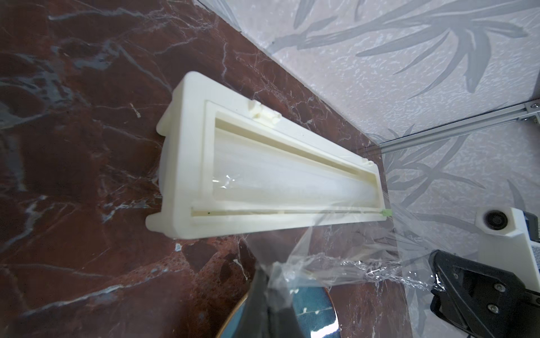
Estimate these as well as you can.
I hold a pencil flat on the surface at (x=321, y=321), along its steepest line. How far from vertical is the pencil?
Around 74 degrees
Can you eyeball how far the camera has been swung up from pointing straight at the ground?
Around 47 degrees
